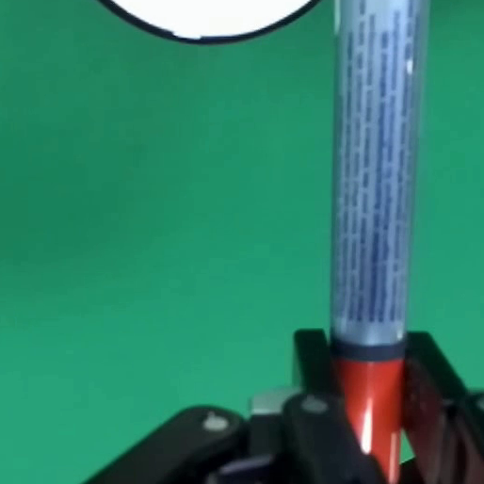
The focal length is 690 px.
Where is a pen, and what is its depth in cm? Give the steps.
Position in the image: (377, 174)
Edge pixels: (333, 219), (410, 221)
Span in the image = √((410 - 333)² + (221 - 219)²) = 77 px
Actual span ≈ 1.7 cm
Distance from the camera = focal length · actual span / span in the image = 690 · 1.7 / 77 = 15.2 cm
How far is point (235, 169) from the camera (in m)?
0.38
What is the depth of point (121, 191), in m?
0.38
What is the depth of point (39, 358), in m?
0.48
